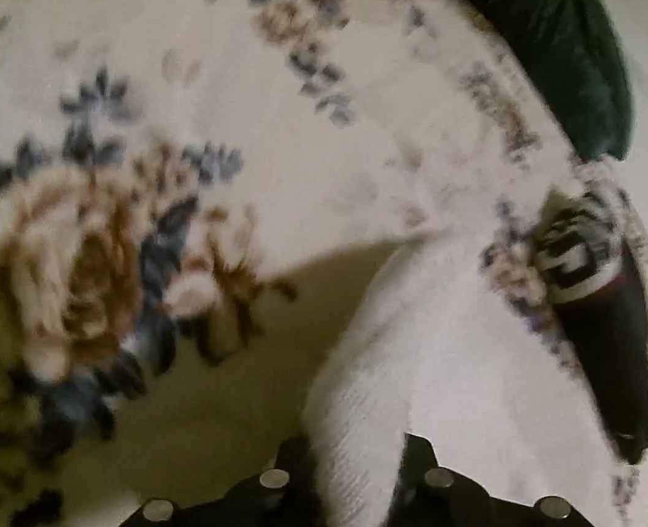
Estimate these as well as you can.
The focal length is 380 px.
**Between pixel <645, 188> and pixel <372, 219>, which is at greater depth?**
The farther one is pixel <645, 188>.

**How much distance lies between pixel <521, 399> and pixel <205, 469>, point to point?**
Roughly 24.2 cm in a straight line.

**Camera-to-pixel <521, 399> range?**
25.8 cm, roughly.

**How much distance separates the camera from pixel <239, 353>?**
Approximately 17.1 cm.

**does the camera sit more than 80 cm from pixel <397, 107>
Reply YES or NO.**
NO

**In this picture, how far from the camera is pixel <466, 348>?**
Around 24.5 cm.

